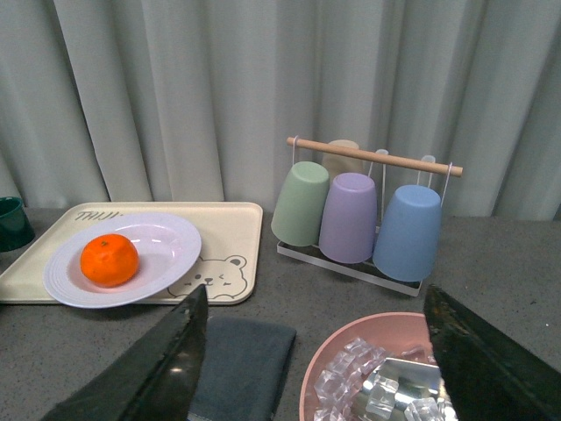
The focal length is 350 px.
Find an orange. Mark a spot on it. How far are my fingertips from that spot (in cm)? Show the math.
Where the fingertips would meet: pixel (308, 293), depth ≈ 10.0 cm
Orange: pixel (110, 256), depth ≈ 47.9 cm
Forward = object depth - fingertip depth = 47.9 - 10.0 = 37.9 cm
Right of the fingertips ≈ -24.4 cm
Down from the fingertips ≈ 3.5 cm
Total distance = √(forward² + right² + down²) = √(37.9² + (-24.4)² + 3.5²) = 45.2 cm
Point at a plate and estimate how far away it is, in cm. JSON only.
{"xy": [166, 240], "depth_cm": 59.2}
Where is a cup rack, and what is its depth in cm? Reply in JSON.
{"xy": [365, 271], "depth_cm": 51.4}
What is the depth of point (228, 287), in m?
0.507
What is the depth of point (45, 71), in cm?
56.1
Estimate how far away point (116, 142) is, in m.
0.619
